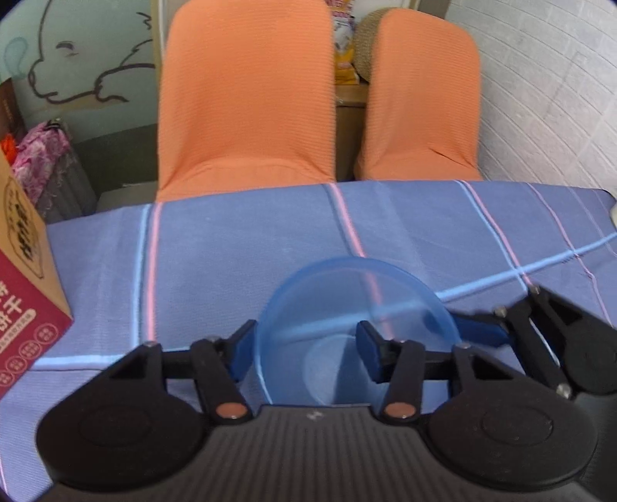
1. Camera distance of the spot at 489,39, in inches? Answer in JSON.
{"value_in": 24.4}
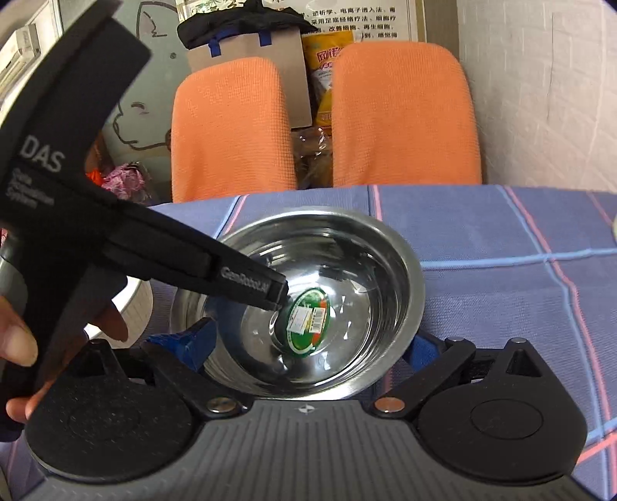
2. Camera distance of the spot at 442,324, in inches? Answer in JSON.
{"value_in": 6.5}
